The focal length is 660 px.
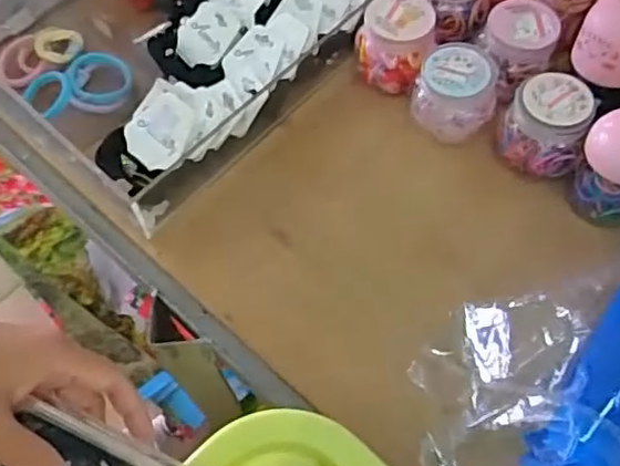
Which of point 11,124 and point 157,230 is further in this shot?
point 11,124

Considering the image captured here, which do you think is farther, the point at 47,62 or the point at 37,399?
the point at 47,62

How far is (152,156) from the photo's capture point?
47.2 centimetres

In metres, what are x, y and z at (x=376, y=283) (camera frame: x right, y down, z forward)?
(0.047, 0.036, 0.465)

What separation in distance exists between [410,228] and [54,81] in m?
0.314

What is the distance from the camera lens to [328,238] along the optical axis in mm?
483

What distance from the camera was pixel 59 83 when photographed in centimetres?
54.8

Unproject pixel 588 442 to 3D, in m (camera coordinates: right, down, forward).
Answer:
(0.130, 0.098, 0.311)

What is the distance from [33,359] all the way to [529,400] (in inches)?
9.72

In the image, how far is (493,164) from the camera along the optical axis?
1.642 ft

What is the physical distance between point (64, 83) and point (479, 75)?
0.326 metres

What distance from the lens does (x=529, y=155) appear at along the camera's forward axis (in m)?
0.479

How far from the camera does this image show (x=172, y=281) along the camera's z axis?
471mm

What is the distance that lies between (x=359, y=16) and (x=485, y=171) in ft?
0.520

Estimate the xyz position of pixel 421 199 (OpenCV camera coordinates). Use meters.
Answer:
(0.083, -0.025, 0.492)

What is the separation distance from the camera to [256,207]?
0.490m

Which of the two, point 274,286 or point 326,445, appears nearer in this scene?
point 326,445

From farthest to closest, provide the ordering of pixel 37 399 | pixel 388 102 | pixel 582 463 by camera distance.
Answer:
pixel 388 102 → pixel 37 399 → pixel 582 463

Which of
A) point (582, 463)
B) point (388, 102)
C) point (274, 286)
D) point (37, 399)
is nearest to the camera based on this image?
point (582, 463)

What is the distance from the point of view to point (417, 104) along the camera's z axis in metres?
0.498

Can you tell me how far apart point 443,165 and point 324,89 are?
0.117 metres

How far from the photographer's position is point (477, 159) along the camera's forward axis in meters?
0.504

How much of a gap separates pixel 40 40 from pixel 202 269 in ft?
0.834
